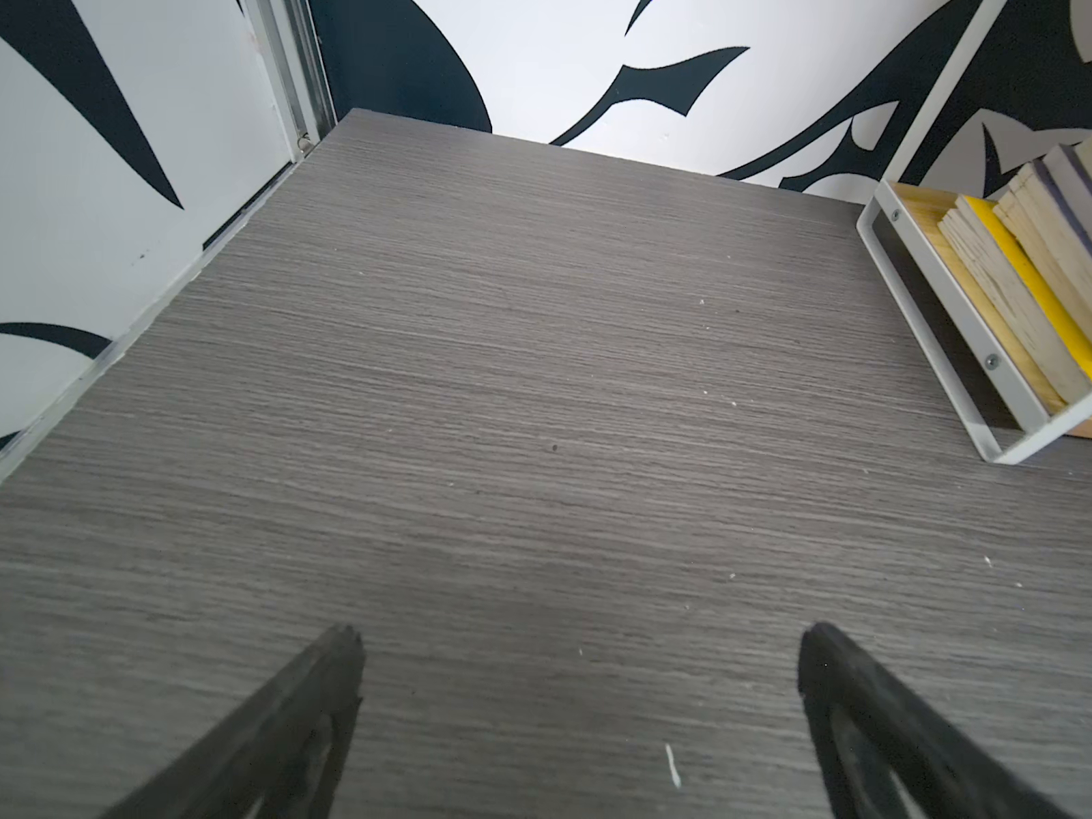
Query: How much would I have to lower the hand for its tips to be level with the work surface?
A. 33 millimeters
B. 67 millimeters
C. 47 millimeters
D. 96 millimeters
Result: B.
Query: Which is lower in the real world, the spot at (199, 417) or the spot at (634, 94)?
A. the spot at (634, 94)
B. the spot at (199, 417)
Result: B.
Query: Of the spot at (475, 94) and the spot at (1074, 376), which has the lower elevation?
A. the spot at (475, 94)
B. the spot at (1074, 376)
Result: A.
